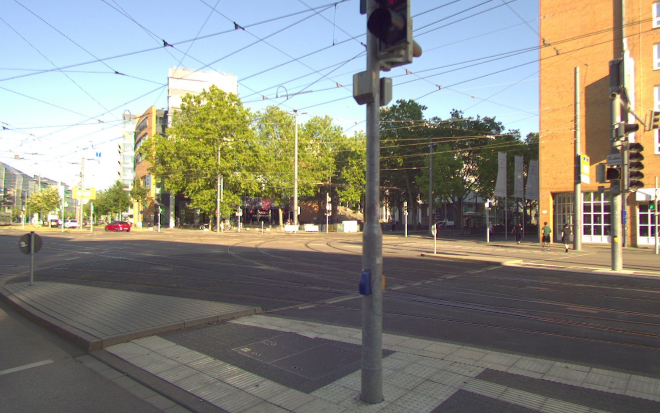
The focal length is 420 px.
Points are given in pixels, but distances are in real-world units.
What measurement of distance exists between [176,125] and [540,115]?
162ft

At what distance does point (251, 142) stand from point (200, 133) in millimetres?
7242

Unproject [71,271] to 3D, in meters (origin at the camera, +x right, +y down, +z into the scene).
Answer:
(-7.18, 1.75, 11.50)

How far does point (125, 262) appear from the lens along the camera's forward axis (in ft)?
45.5

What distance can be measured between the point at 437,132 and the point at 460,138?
347 cm

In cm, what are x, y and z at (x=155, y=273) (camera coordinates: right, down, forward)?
(-466, 174, 1116)

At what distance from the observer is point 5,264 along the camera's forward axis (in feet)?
43.2

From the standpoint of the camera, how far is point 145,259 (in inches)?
615

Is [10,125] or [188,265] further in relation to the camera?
[10,125]

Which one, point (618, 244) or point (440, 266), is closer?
point (440, 266)

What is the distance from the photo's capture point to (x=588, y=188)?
3093 cm

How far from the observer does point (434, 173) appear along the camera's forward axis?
159ft

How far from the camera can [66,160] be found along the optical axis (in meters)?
28.7

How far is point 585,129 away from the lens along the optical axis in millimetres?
31096

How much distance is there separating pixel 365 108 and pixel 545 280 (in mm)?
9129

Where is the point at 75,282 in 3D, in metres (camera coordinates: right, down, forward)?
(-5.82, 1.68, 9.50)

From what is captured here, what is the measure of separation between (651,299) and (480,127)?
56.8 metres

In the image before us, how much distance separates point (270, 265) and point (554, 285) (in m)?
8.06

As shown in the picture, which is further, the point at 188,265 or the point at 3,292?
the point at 188,265

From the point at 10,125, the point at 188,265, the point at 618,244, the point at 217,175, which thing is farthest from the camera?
the point at 217,175

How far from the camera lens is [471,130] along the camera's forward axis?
61441 millimetres

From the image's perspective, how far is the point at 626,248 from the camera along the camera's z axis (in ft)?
93.8

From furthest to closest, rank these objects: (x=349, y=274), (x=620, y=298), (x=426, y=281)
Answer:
(x=349, y=274), (x=426, y=281), (x=620, y=298)
